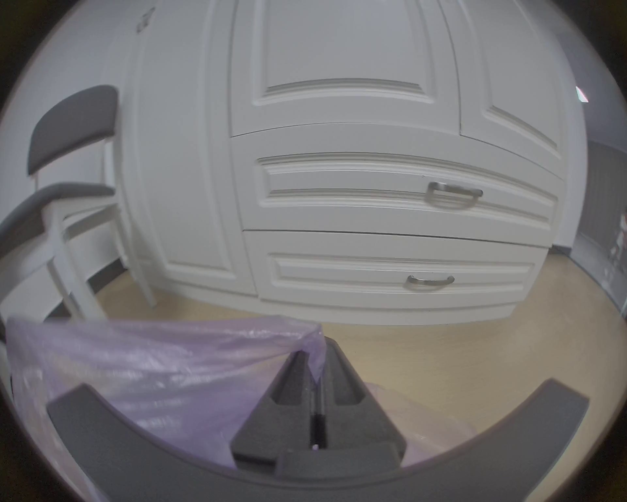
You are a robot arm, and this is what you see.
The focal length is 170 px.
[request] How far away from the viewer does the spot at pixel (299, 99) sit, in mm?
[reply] 213 millimeters
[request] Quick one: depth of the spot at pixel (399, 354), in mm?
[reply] 335 millimeters
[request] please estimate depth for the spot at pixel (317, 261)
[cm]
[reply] 34.5 centimeters
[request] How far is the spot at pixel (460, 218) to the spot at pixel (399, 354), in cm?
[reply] 32.0 centimeters
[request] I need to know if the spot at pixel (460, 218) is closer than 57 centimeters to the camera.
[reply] yes
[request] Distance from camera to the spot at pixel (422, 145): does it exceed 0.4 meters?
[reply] no
